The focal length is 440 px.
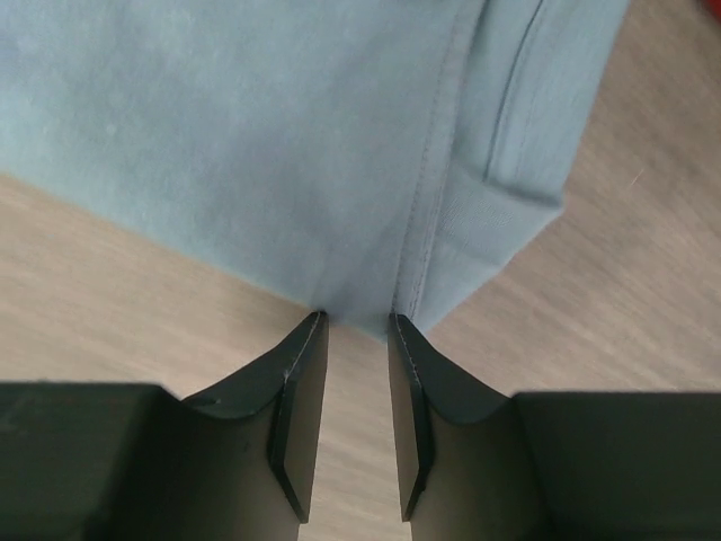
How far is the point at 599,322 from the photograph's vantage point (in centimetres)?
17.6

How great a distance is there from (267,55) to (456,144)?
2.37 inches

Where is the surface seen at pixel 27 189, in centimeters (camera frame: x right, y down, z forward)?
(-9.3, -2.2, 12.1)

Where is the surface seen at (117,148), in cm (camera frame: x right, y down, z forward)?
(-6.6, -3.3, 11.9)

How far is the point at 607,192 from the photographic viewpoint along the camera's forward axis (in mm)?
153

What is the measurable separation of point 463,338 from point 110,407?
14.6cm

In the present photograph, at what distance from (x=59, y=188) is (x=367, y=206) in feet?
0.287

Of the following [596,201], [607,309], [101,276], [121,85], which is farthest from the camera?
[607,309]

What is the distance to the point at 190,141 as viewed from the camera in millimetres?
122

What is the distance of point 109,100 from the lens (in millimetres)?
114

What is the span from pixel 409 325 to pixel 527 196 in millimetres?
59

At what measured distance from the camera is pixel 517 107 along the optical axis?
0.131m

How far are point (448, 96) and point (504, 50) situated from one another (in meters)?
0.020

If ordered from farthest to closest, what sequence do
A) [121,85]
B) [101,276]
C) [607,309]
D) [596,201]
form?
[607,309] → [596,201] → [101,276] → [121,85]

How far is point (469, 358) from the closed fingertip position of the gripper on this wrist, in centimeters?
5.3

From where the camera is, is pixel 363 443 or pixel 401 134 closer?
pixel 401 134

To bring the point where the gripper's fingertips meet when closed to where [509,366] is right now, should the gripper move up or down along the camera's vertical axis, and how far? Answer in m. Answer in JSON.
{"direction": "down", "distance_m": 0.021}

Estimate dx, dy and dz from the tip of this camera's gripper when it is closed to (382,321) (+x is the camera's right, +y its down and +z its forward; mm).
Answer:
(10, 0, 5)

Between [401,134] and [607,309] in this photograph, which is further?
[607,309]

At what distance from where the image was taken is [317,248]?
142mm

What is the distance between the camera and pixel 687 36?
13.7cm

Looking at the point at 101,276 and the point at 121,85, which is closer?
the point at 121,85

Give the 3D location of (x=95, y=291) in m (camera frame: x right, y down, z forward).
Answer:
(-0.083, 0.007, 0.135)

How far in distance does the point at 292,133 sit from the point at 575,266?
4.43 inches

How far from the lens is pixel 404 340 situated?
11.3 cm

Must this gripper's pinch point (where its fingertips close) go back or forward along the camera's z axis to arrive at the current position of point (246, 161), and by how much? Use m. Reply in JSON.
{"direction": "back", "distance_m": 0.023}

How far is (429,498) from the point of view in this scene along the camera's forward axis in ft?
0.220
